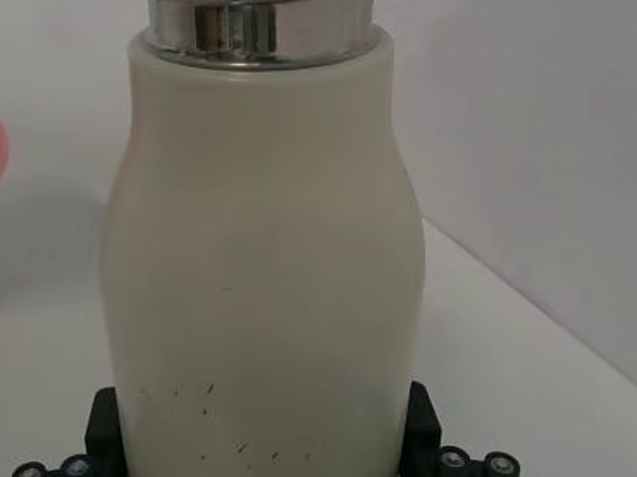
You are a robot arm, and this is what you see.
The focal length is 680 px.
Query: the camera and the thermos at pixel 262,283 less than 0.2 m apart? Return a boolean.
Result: true
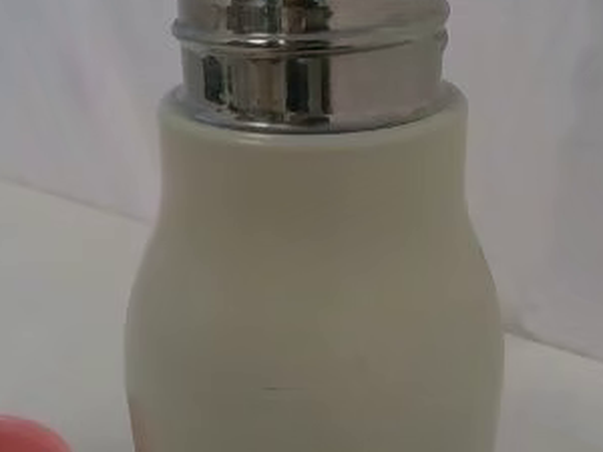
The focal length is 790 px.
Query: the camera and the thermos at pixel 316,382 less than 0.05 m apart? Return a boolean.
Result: false
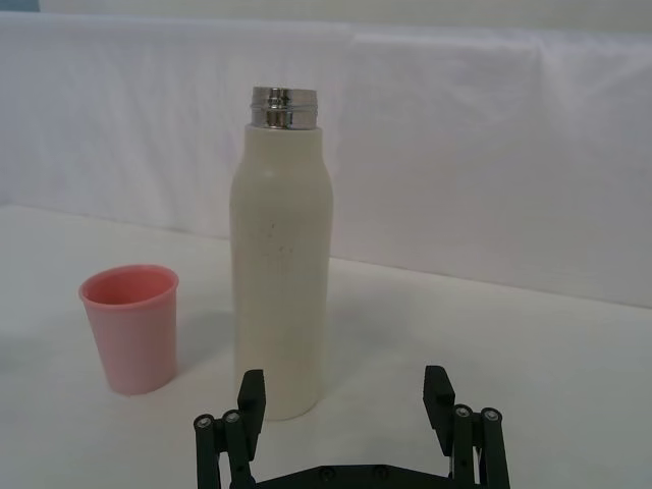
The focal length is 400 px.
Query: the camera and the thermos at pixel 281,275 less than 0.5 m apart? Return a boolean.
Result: true
